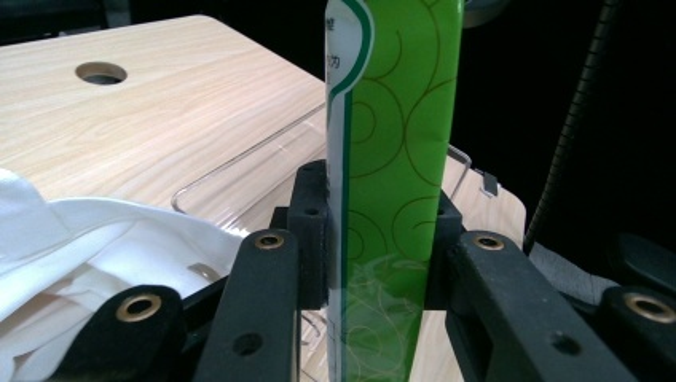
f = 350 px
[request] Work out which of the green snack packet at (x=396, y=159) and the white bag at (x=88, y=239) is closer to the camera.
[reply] It's the green snack packet.
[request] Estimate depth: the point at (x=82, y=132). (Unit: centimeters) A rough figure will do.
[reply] 32 cm.
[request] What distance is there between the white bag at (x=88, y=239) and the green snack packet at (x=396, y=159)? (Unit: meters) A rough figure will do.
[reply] It's about 0.19 m.
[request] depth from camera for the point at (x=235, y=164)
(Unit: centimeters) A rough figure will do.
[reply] That's 36 cm.
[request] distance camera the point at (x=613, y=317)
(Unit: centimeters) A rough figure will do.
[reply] About 6 cm.
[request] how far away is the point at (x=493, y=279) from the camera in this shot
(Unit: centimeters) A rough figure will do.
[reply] Depth: 6 cm.
